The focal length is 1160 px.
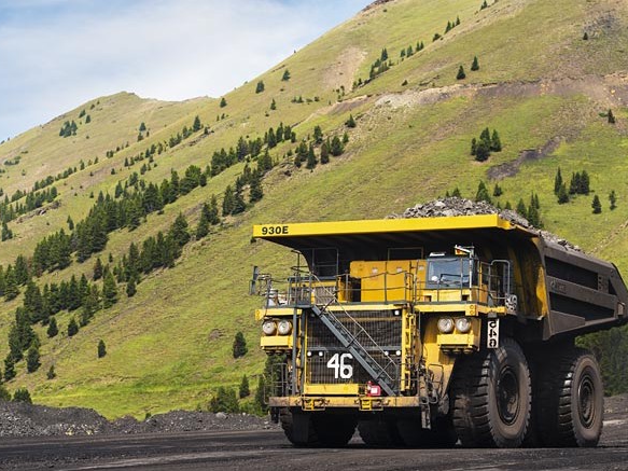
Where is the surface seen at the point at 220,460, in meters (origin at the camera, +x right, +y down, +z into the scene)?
(-1.63, 3.92, 20.18)

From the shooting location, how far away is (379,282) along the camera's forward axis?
24818mm

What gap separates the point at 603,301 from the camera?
2722cm

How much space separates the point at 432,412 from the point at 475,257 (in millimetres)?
3284

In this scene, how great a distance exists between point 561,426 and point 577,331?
2417 mm

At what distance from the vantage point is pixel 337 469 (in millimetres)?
17741

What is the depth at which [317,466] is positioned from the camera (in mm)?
18252

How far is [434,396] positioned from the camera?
72.5 ft

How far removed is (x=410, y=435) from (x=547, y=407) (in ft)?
10.4

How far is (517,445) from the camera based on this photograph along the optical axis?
918 inches

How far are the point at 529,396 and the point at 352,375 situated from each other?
377cm

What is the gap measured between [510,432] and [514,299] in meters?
2.65

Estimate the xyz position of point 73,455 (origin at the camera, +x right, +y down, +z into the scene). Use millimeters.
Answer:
(-4942, 4522, 23811)

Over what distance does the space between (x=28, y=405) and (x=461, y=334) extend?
32061 mm

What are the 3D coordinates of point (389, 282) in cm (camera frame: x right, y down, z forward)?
(160, 100, 2459)

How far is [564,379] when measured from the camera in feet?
83.0

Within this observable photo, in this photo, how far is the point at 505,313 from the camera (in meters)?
22.9

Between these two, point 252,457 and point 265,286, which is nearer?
point 252,457

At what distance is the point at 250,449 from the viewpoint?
24422mm
